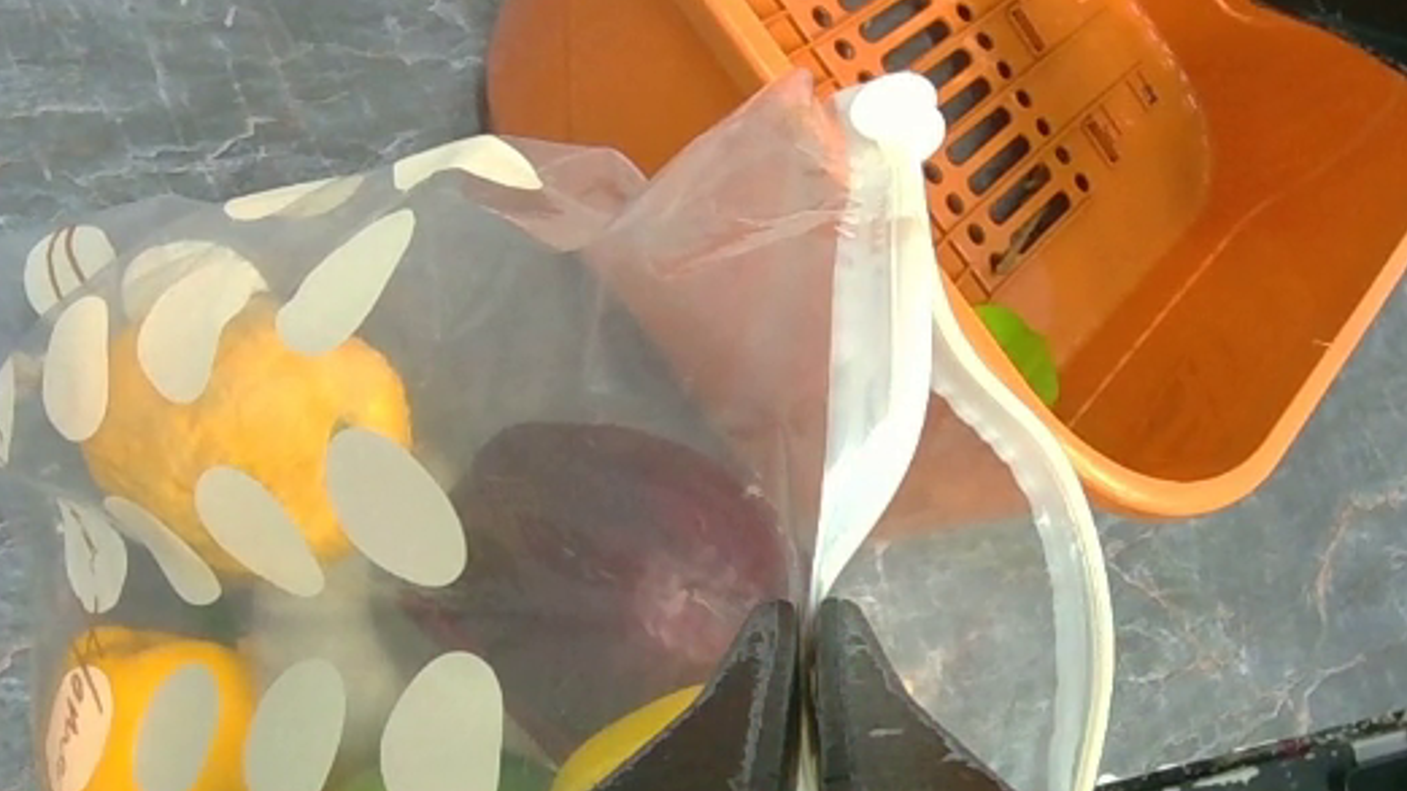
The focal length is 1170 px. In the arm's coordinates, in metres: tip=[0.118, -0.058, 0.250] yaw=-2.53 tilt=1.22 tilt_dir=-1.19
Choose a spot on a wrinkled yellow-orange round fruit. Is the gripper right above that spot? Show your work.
Wrinkled yellow-orange round fruit: pixel (160, 438)
Going straight down, the gripper lands at: (381, 732)
Offset right in the picture: about -0.071 m
Offset up in the picture: about 0.055 m
Picture right, in the arm's axes = (cos(yaw), sin(yaw)) = (cos(-2.53), sin(-2.53)) = (-0.819, -0.574)
Picture up, in the arm's axes = (-sin(yaw), cos(yaw)) = (0.574, -0.819)
Move = offset right * picture right + offset up * picture up = -0.071 * (-0.819, -0.574) + 0.055 * (0.574, -0.819) = (0.090, -0.004) m
Target = tip + move = (0.118, -0.058) + (0.090, -0.004) = (0.208, -0.062) m
Length of the move = sqrt(0.090^2 + (-0.004)^2) = 0.090 m
Lined up (within 0.02 m)? 0.090 >= 0.02, so no
